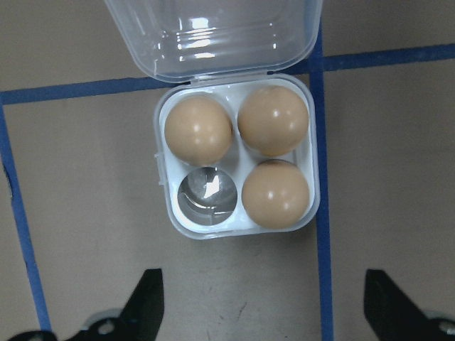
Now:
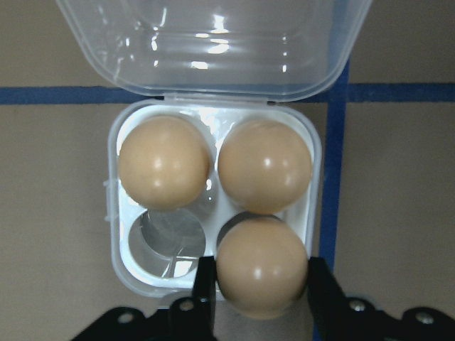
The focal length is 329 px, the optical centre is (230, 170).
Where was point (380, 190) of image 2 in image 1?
[357, 138]
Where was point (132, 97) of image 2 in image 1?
[159, 84]
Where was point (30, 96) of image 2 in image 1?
[74, 91]
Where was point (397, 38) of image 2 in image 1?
[358, 18]
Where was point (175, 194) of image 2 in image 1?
[209, 147]
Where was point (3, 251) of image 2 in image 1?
[61, 221]
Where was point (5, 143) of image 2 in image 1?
[56, 132]
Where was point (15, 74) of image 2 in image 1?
[60, 74]
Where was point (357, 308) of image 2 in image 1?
on the gripper
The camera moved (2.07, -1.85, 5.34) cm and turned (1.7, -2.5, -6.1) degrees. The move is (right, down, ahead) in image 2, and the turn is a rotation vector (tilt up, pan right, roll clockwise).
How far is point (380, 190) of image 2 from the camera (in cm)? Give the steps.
Match in image 1: (357, 138)
Lens distortion: small
Corrected for the turn = (357, 138) rotated by (-1.7, 2.5, 6.1) degrees = (376, 162)
Parallax in y = 162 − 190 = -28 px
Pixels from centre = 162 − 170 = -8 px
Depth = (focal length × move down − pixels from centre × move ahead) / parallax = (329 × (-1.85) − (-8) × 5.34) / (-28) = (-608.65 − (-42.72)) / (-28) = -565.93 / (-28) = 20.2 cm
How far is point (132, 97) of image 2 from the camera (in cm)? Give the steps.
Match in image 1: (159, 84)
Lens distortion: small
Corrected for the turn = (159, 84) rotated by (-1.7, 2.5, 6.1) degrees = (183, 89)
Parallax in x = 183 − 132 = 51 px
Pixels from centre = 183 − 230 = -47 px
Depth = (focal length × move right − pixels from centre × move ahead) / parallax = (329 × 2.07 − (-47) × 5.34) / 51 = (681.03 − (-250.98)) / 51 = 932.01 / 51 = 18.3 cm
